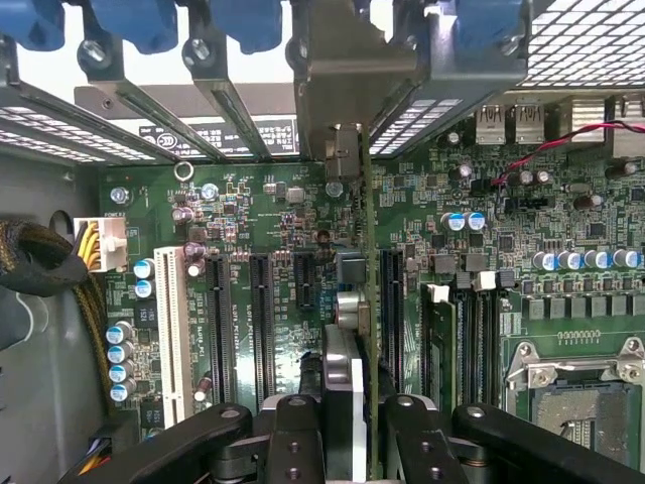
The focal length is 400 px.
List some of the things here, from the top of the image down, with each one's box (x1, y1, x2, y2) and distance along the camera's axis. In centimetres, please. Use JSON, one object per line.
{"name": "blue plastic latch", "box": [91, 0, 178, 54], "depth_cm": 6.7}
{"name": "blue plastic latch", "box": [210, 0, 282, 54], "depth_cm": 6.9}
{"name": "blue plastic latch", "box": [456, 0, 522, 49], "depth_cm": 7.0}
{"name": "red black wire", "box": [492, 120, 645, 186], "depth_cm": 13.9}
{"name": "green motherboard", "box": [101, 142, 645, 469], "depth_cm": 19.4}
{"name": "white power connector", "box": [74, 217, 127, 272], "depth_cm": 17.0}
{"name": "white PCI slot", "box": [154, 247, 194, 429], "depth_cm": 17.5}
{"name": "black expansion slot", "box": [380, 250, 405, 392], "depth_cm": 18.2}
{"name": "black expansion slot", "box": [293, 252, 315, 310], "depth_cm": 18.3}
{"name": "black expansion slot", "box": [249, 254, 275, 412], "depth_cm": 18.5}
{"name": "black expansion slot", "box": [206, 255, 237, 404], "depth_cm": 18.7}
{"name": "blue silver capacitor", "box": [134, 279, 155, 298], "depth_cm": 17.9}
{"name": "silver coin cell battery", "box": [106, 321, 133, 345], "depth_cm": 18.0}
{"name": "silver coin cell battery", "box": [107, 341, 134, 364], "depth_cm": 17.9}
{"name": "silver coin cell battery", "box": [109, 359, 134, 383], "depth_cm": 18.0}
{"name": "silver coin cell battery", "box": [110, 378, 136, 402], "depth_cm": 18.0}

